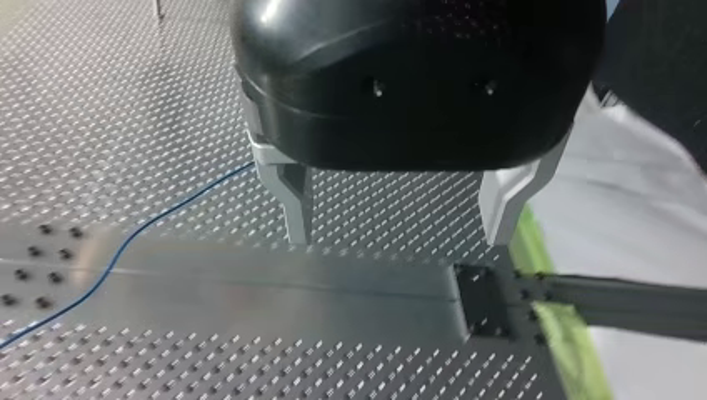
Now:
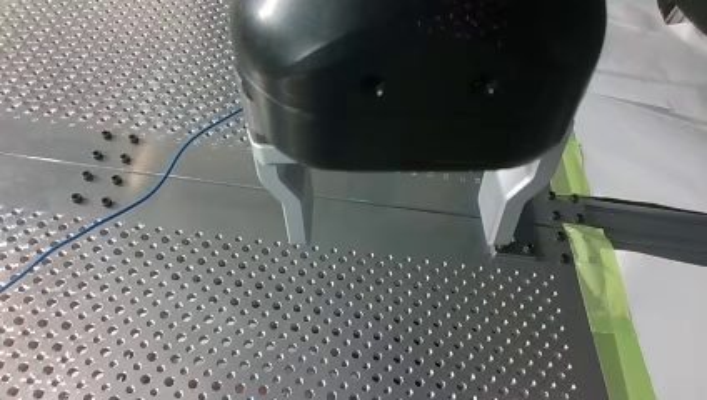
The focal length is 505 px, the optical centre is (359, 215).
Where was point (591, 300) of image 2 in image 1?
[570, 383]
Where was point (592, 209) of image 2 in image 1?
[558, 286]
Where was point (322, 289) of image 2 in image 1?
[287, 387]
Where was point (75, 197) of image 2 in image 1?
[6, 299]
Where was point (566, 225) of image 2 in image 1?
[535, 304]
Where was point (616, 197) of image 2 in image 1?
[579, 272]
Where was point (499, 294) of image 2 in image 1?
[477, 380]
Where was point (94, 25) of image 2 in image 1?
[36, 117]
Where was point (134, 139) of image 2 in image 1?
[75, 232]
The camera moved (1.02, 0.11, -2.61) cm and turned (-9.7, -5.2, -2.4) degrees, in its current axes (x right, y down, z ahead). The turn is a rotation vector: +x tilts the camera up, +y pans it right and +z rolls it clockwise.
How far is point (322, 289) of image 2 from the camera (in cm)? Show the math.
In image 1: (287, 387)
Lens distortion: small
With the camera's turn undone = (287, 387) rotated by (9.7, 5.2, 2.4) degrees = (330, 293)
Shift in x = 330 - 322 = 8 px, too small to triangulate
Depth by eye ≈ 51.1 cm
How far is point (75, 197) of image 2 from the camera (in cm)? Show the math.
In image 1: (6, 299)
Lens distortion: small
With the camera's turn undone = (6, 299) rotated by (9.7, 5.2, 2.4) degrees = (72, 198)
Shift in x = 72 - 75 = -3 px, too small to triangulate
Depth by eye ≈ 53.1 cm
